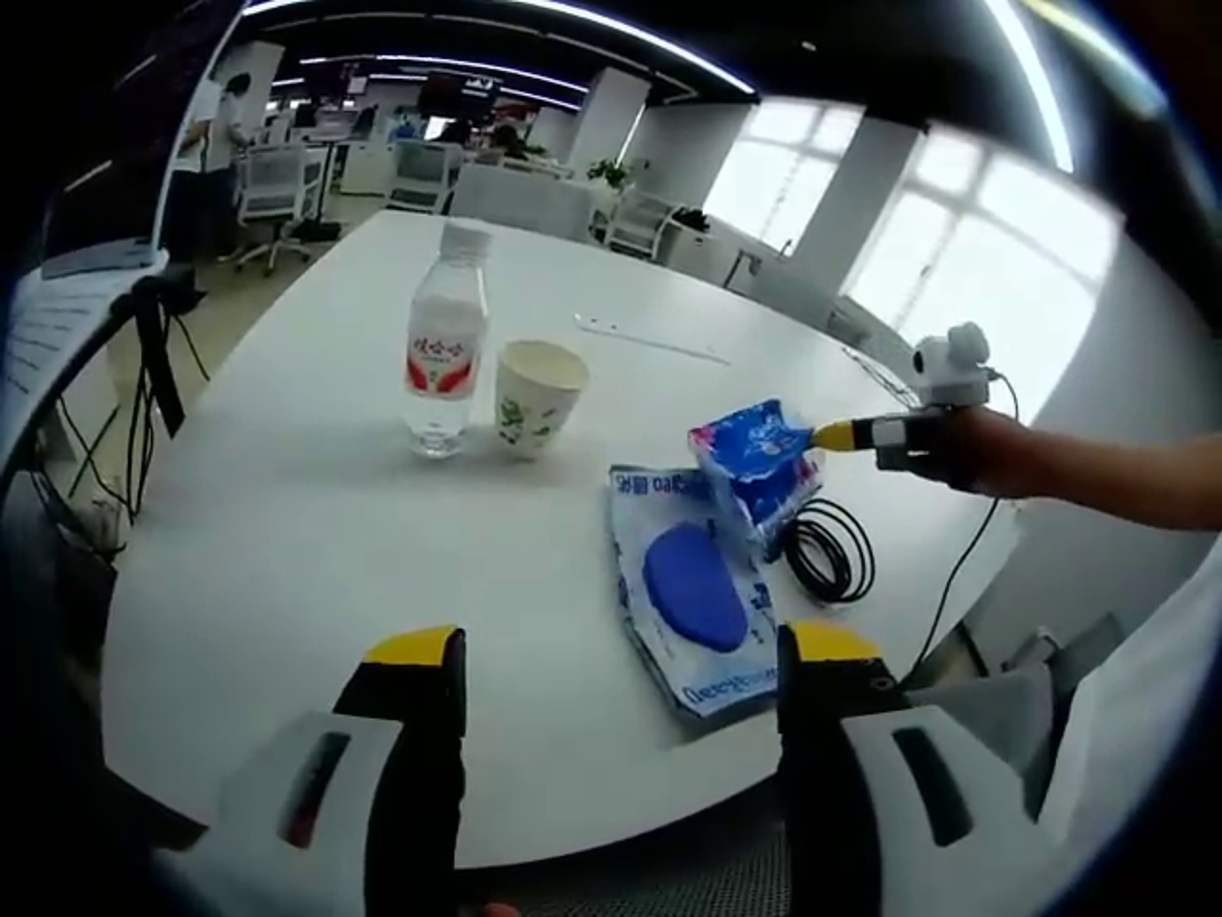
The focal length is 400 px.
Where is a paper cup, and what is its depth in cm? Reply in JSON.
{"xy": [548, 396], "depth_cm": 28.4}
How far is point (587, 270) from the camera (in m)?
0.83
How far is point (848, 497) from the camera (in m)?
0.50
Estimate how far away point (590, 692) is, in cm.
20.7
